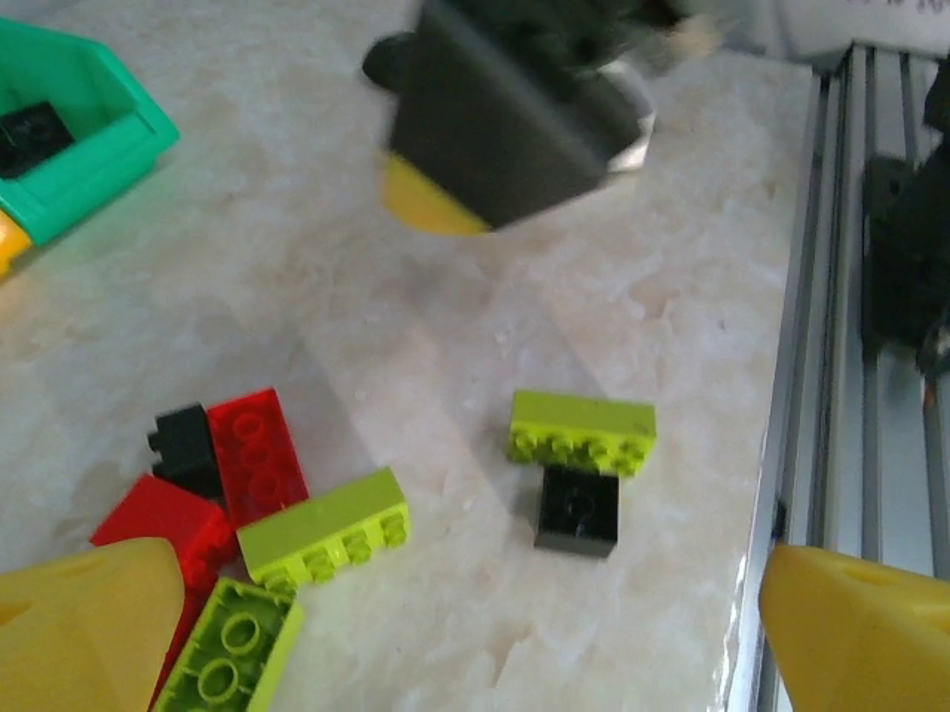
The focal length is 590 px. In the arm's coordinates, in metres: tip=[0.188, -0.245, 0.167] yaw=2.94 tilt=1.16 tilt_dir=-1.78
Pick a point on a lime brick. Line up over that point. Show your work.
Lime brick: at (334, 530)
Going straight down, the gripper lands: below the image
Gap right in the image ≈ -0.048 m
Gap up in the image ≈ 0.060 m
Image right, in the arm's axes = (cos(yaw), sin(yaw)) = (cos(2.94), sin(2.94)) = (-0.980, 0.200)
Image up, in the arm's axes = (-sin(yaw), cos(yaw)) = (-0.200, -0.980)
Move = gap right * image right + gap up * image up = -0.048 * (-0.980, 0.200) + 0.060 * (-0.200, -0.980) = (0.035, -0.068) m
Goal = tip + move = (0.188, -0.245) + (0.035, -0.068) = (0.223, -0.313) m
Length of the move = sqrt(0.035^2 + (-0.068)^2) = 0.076 m
Already lined up (within 0.02 m)? 0.076 >= 0.02, so no
